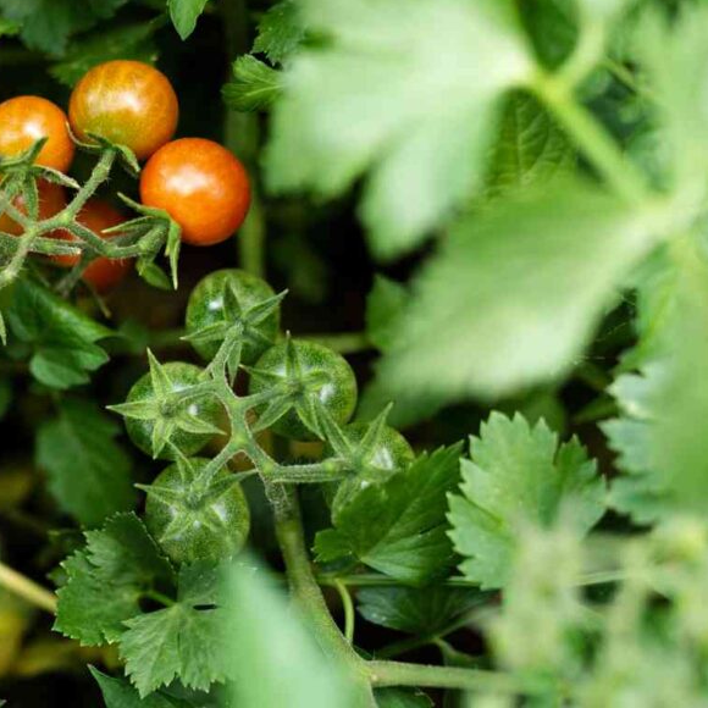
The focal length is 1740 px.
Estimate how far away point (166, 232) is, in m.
0.41
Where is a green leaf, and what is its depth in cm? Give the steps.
Position in the image: (516, 292)
Edges: (393, 387), (626, 206)
Span in the image = √((626 − 393)² + (387 − 206)²) = 295 px
True span ≈ 5.1 cm
Depth = focal length × true span / span in the image = 1740 × 5.1 / 295 = 30.1 cm
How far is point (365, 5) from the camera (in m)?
0.31
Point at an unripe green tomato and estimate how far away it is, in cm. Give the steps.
Position in the image: (197, 520)
Edges: (145, 503), (248, 538)
Span in the image = √((248 − 145)² + (538 − 503)²) = 109 px
True span ≈ 2.5 cm
Depth = focal length × true span / span in the image = 1740 × 2.5 / 109 = 39.9 cm
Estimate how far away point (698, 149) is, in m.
0.31
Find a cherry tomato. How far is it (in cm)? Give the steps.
Position in the image: (198, 189)
Edges: (154, 153), (239, 225)
Span in the image = √((239 − 154)² + (225 − 153)²) = 111 px
True span ≈ 2.6 cm
Depth = focal length × true span / span in the image = 1740 × 2.6 / 111 = 40.8 cm
